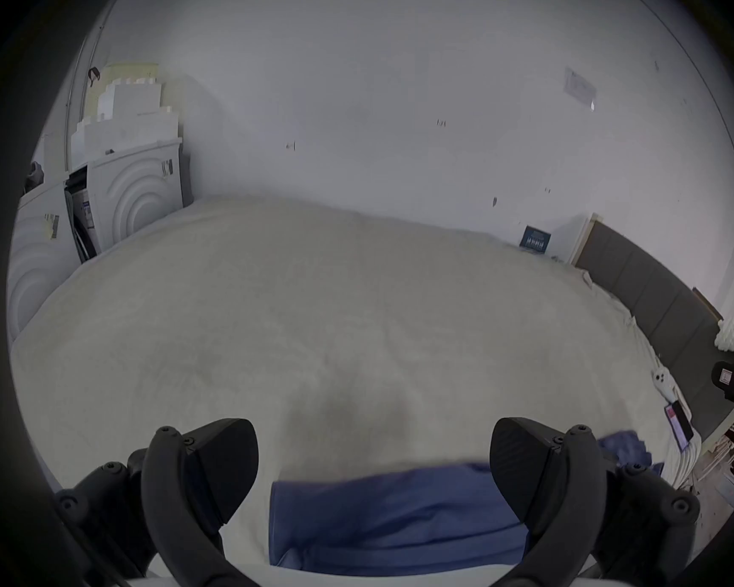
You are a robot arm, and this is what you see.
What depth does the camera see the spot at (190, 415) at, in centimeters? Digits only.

23.0

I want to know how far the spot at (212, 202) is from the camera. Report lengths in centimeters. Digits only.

91.6

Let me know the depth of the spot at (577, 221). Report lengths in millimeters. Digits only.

972

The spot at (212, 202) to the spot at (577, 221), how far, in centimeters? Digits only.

188.4

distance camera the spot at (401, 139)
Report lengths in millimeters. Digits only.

913

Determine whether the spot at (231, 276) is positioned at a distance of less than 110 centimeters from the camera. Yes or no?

yes

